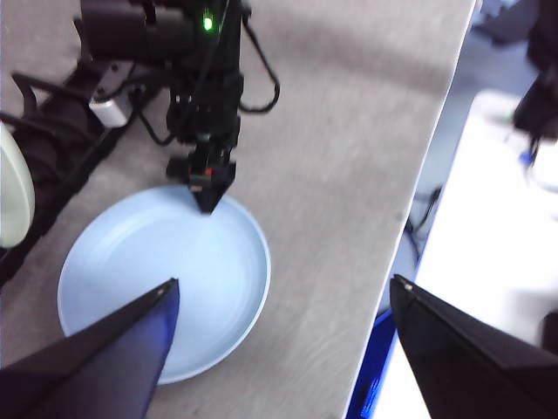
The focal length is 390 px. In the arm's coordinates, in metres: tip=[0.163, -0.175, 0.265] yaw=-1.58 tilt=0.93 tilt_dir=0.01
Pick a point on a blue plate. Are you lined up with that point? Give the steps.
Blue plate: pixel (153, 237)
Going straight down, the gripper lands at: (295, 398)
Offset right in the image ≈ -0.147 m
Offset up in the image ≈ 0.155 m
Image right, in the arm's axes = (cos(yaw), sin(yaw)) = (cos(-1.58), sin(-1.58)) = (-0.009, -1.000)
Image up, in the arm's axes = (-sin(yaw), cos(yaw)) = (1.000, -0.009)
Move = offset right × image right + offset up × image up = -0.147 × (-0.009, -1.000) + 0.155 × (1.000, -0.009) = (0.156, 0.146) m
New position = tip + move = (0.163, -0.175) + (0.156, 0.146) = (0.319, -0.029) m
Length of the move = √(0.156² + 0.146²) = 0.214 m
Lined up (within 0.02 m)? 0.214 ≥ 0.02, so no
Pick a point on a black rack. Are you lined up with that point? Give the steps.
Black rack: pixel (63, 141)
Going straight down, the gripper lands at: (295, 398)
Offset right in the image ≈ -0.244 m
Offset up in the image ≈ 0.246 m
Image right, in the arm's axes = (cos(yaw), sin(yaw)) = (cos(-1.58), sin(-1.58)) = (-0.009, -1.000)
Image up, in the arm's axes = (-sin(yaw), cos(yaw)) = (1.000, -0.009)
Move = offset right × image right + offset up × image up = -0.244 × (-0.009, -1.000) + 0.246 × (1.000, -0.009) = (0.248, 0.242) m
New position = tip + move = (0.163, -0.175) + (0.248, 0.242) = (0.411, 0.067) m
Length of the move = √(0.248² + 0.242²) = 0.347 m
Lined up (within 0.02 m)? 0.347 ≥ 0.02, so no
